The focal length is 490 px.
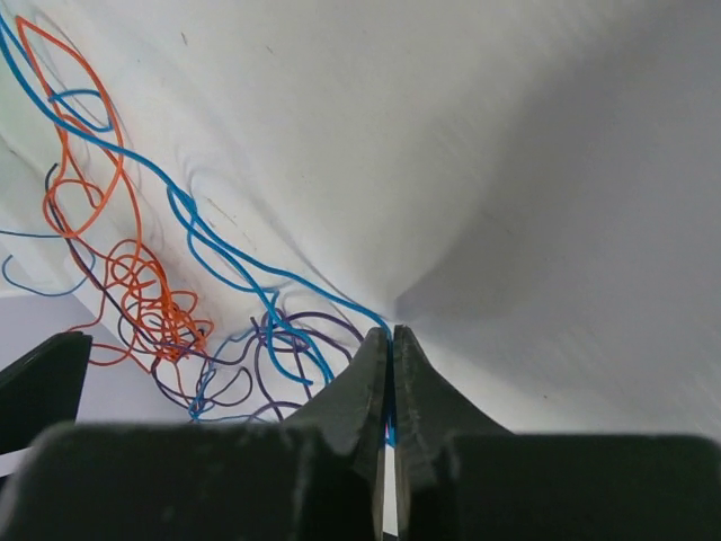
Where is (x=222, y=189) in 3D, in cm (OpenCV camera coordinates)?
(-5.1, -3.0, 18.5)

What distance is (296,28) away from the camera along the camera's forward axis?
0.356ft

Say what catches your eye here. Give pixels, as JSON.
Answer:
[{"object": "blue strand", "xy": [189, 214]}]

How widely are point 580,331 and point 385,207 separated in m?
0.057

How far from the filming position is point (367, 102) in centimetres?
10.8

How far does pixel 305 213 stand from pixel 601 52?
10.3cm

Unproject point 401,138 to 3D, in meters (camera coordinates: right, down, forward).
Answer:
(0.009, -0.029, 0.108)

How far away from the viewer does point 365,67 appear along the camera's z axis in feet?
0.335

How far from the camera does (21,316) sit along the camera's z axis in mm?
735

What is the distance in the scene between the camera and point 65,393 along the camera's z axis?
0.264m

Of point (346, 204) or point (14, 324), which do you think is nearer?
point (346, 204)

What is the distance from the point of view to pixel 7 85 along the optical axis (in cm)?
28.0

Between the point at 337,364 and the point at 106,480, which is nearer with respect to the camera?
the point at 106,480

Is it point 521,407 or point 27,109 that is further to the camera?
point 27,109

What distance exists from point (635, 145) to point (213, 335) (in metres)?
0.301

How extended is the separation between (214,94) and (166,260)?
16.7 centimetres

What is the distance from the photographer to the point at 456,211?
11.1 cm

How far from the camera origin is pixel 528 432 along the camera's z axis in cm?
14.3
